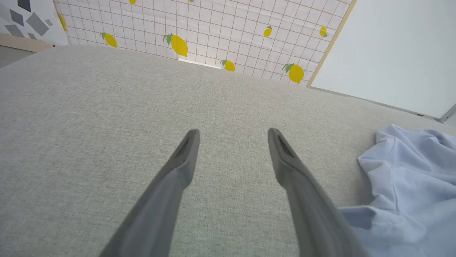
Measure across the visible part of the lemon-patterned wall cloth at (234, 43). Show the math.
Real size ≈ 126.1 cm
Edge pixels: (70, 43), (329, 43)
Size in pixels = 329 − 70 = 259 px
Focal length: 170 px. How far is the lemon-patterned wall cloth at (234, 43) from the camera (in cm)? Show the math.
Distance from the camera = focal length × real size / size in pixels = 170 × 126.1 / 259 = 82.8 cm
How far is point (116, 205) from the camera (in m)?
0.136
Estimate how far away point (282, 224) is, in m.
0.150
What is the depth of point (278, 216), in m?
0.154
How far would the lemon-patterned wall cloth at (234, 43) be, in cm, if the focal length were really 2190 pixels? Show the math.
Distance from the camera = focal length × real size / size in pixels = 2190 × 126.1 / 259 = 1066.3 cm
